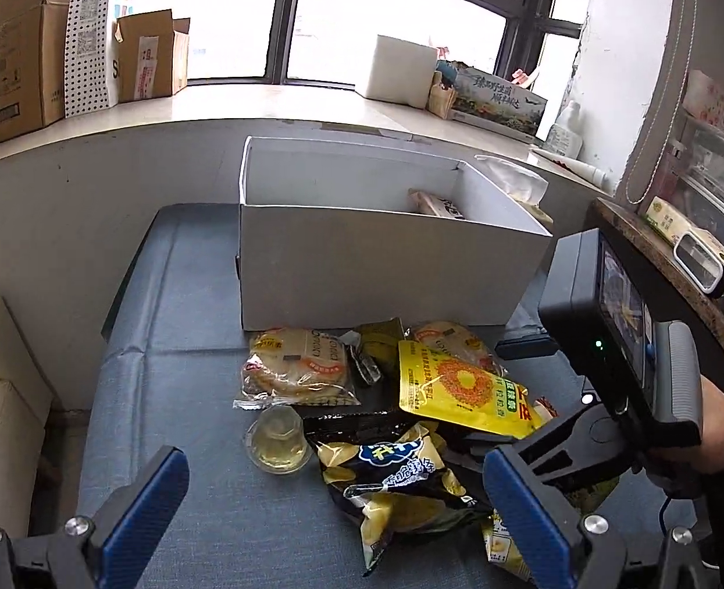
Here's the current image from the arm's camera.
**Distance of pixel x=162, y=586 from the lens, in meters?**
0.129 m, roughly.

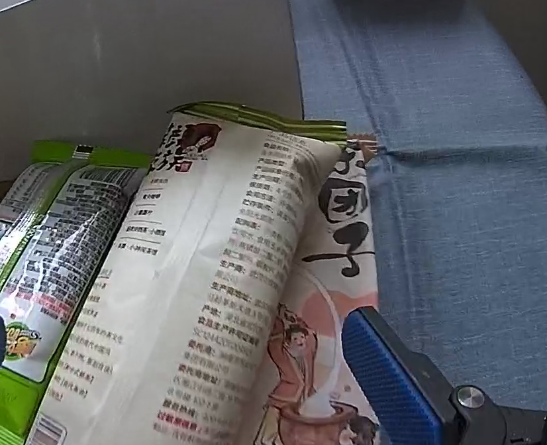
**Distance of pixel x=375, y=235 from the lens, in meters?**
0.194 m, roughly.

